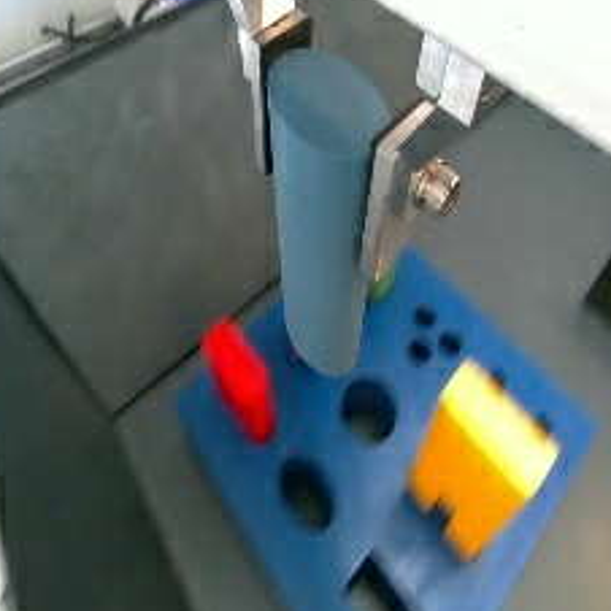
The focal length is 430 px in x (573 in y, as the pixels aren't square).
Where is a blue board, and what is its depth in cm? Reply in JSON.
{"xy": [366, 525], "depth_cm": 28.2}
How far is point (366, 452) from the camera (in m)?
0.305
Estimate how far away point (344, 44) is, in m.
0.460
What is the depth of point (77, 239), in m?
0.353
